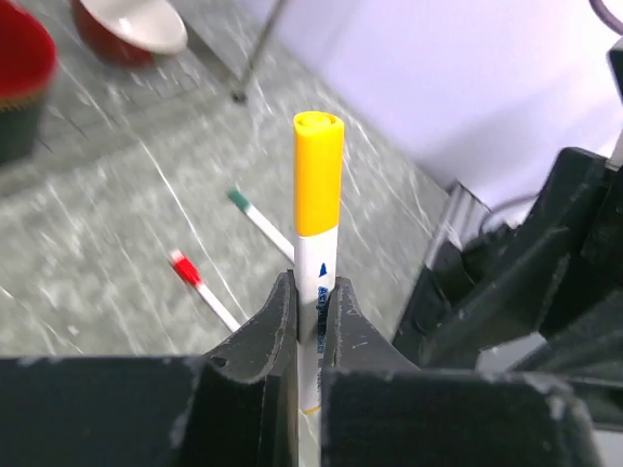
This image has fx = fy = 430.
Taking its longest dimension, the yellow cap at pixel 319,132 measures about 3.0 cm.
